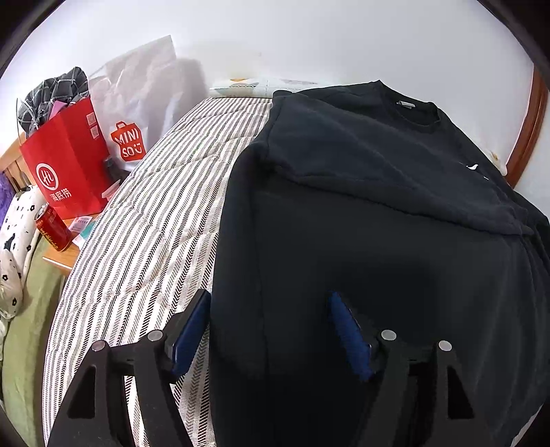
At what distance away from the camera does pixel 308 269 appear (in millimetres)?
124

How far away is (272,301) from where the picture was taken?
112 mm

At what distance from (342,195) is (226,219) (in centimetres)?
9.5

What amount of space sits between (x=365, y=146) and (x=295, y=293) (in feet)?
0.49

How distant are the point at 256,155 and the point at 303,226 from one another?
0.07m

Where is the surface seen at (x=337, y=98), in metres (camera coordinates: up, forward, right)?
(0.236, 0.290, 0.111)

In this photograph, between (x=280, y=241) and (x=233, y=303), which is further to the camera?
(x=280, y=241)

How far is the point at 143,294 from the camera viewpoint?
0.11 meters

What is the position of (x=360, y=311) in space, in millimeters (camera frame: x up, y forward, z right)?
(-43, 110, 52)

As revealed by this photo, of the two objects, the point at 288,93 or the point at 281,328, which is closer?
the point at 281,328

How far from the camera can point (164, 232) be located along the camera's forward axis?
145 mm

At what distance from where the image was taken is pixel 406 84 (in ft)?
0.99

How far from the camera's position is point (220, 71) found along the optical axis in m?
0.34

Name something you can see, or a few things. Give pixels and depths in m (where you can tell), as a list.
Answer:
- black sweatshirt [361,206]: 0.156 m
- red paper bag [69,165]
- striped bed cover [144,213]: 0.157 m
- red can [53,227]

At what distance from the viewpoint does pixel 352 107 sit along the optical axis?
29.4cm

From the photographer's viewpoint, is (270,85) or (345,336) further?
(270,85)

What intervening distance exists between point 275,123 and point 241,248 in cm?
15.9

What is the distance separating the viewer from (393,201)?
0.514ft
